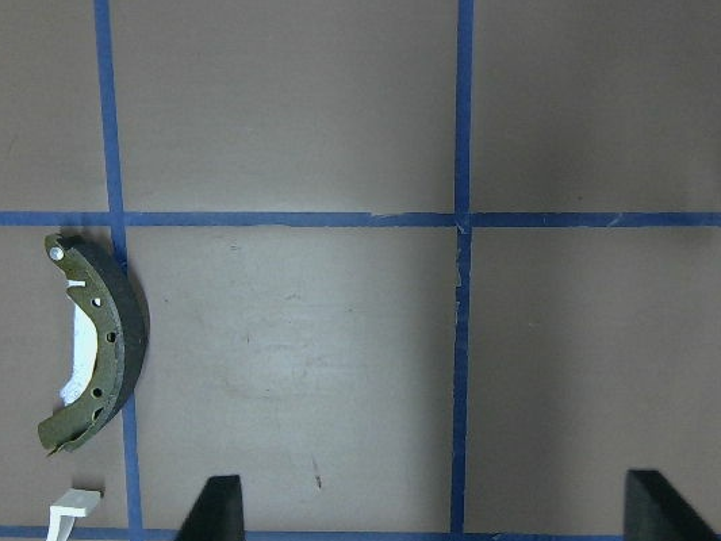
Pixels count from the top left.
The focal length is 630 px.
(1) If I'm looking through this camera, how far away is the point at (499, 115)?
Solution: It's 16.3 in away.
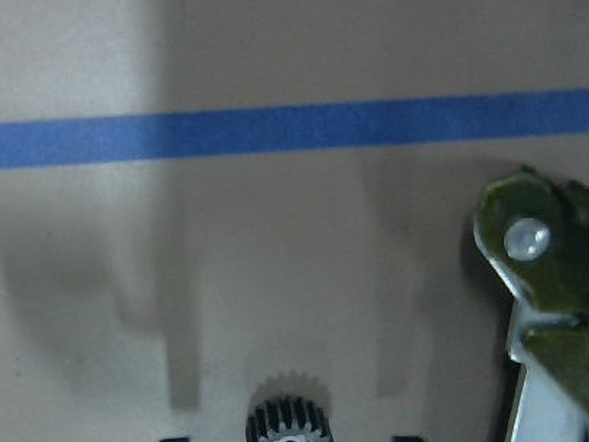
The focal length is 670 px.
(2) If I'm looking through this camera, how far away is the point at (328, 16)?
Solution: It's 5.4 in away.
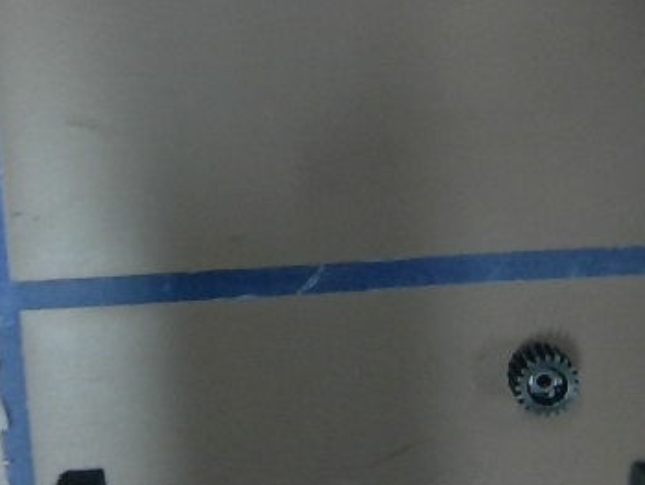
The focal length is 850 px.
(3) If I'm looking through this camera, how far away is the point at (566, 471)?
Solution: It's 11.9 in away.
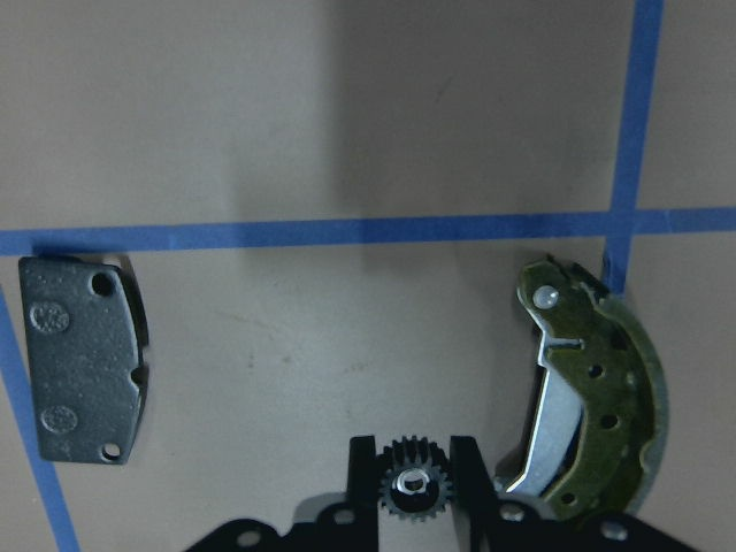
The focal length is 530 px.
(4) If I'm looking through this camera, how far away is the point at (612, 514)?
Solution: It's 4.3 in away.
